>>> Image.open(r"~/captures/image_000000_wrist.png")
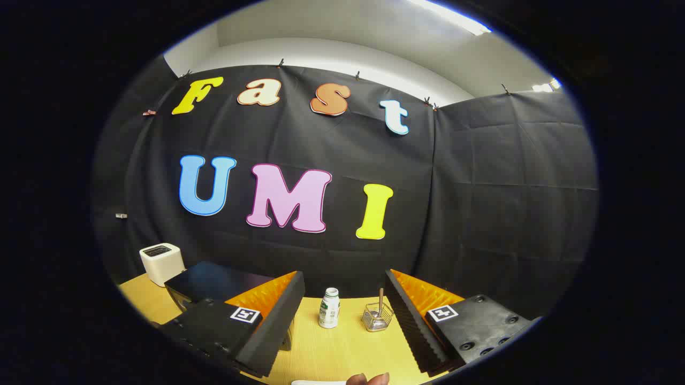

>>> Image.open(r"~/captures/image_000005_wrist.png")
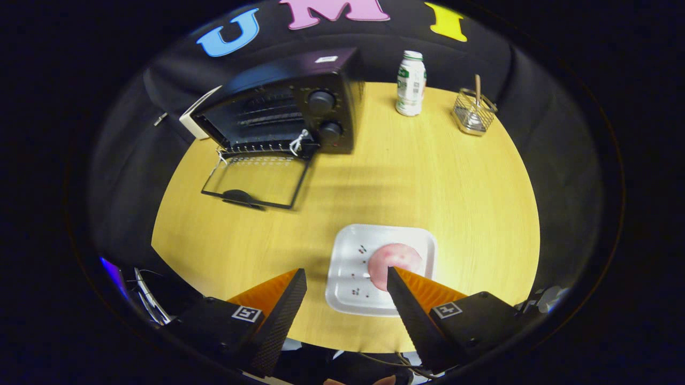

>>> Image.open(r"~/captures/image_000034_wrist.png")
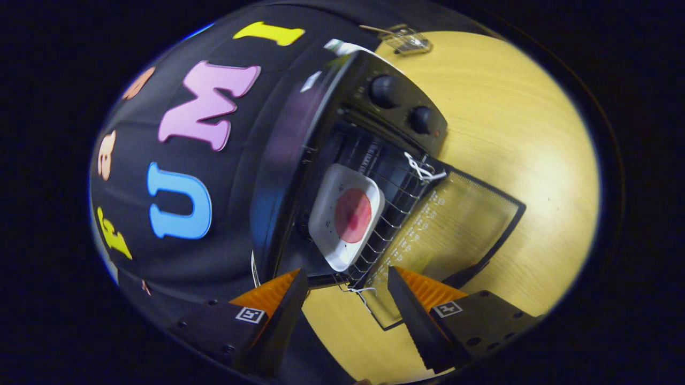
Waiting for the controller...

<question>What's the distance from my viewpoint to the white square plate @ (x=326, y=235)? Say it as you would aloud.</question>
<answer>Twenty-seven centimetres.</answer>
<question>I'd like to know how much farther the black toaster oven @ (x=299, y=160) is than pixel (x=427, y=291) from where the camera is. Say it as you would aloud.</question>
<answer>Three centimetres.</answer>
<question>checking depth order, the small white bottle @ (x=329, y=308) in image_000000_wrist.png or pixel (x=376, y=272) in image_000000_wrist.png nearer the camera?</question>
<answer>The small white bottle @ (x=329, y=308) in image_000000_wrist.png.</answer>
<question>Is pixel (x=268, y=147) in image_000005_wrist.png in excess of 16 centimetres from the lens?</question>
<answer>Yep.</answer>
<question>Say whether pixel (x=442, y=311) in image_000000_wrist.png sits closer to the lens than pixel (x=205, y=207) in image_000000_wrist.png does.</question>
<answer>Yep.</answer>
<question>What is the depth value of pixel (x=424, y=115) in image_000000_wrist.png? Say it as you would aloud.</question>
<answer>Ninety-eight centimetres.</answer>
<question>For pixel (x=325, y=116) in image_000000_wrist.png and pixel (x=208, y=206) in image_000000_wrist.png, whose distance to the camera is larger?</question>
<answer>Pixel (x=325, y=116) in image_000000_wrist.png.</answer>
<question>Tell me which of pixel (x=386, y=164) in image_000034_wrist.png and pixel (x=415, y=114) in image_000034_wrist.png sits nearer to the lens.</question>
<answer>Pixel (x=415, y=114) in image_000034_wrist.png.</answer>
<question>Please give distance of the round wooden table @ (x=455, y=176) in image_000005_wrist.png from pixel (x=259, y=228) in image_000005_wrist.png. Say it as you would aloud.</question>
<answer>Thirty-eight centimetres.</answer>
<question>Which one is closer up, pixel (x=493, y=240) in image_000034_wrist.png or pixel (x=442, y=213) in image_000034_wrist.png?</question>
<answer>Pixel (x=493, y=240) in image_000034_wrist.png.</answer>
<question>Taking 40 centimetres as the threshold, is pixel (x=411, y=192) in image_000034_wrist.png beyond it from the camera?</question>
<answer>Nope.</answer>
